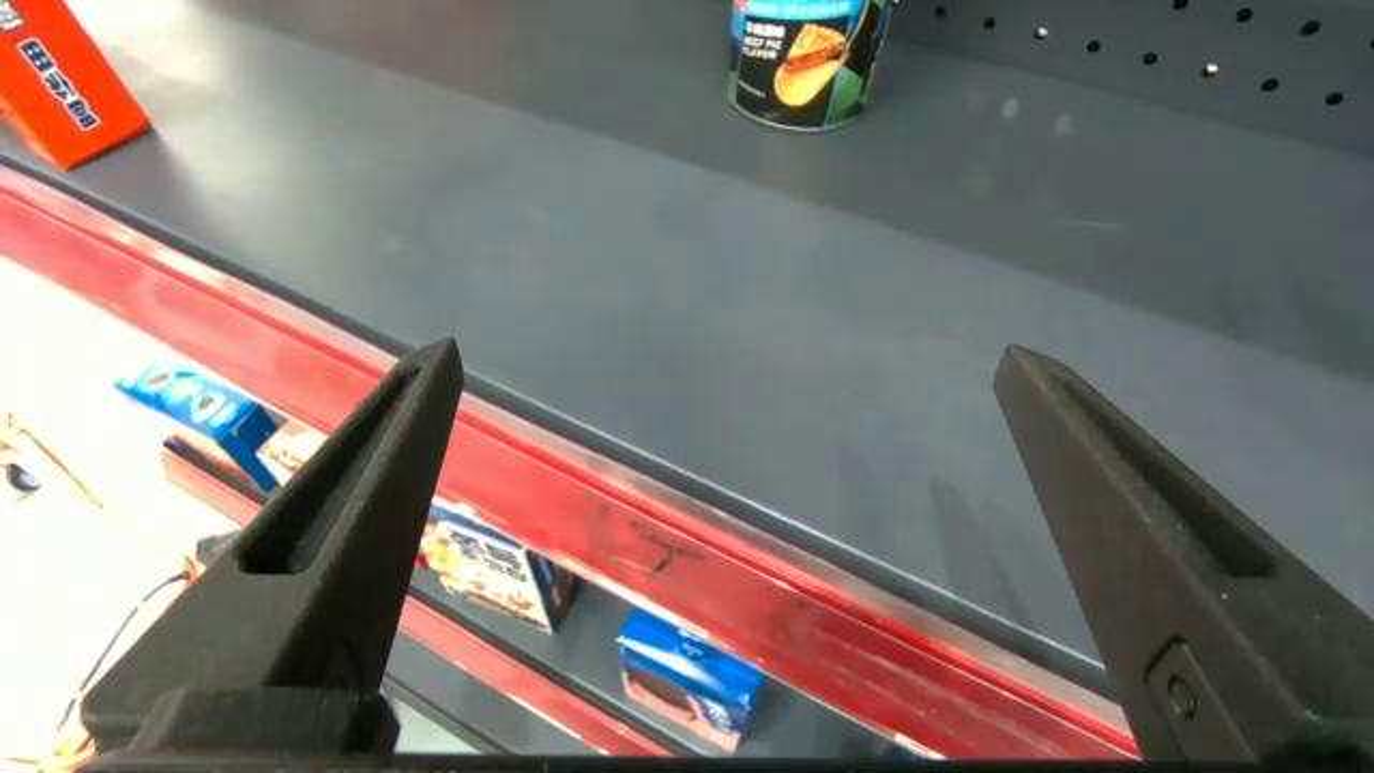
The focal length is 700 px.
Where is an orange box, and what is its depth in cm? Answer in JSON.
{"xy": [69, 106], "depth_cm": 29.3}
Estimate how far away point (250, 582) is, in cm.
7.4
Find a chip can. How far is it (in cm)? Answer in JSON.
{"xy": [804, 41], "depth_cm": 32.3}
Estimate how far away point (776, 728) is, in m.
0.56
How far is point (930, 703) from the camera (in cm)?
19.4
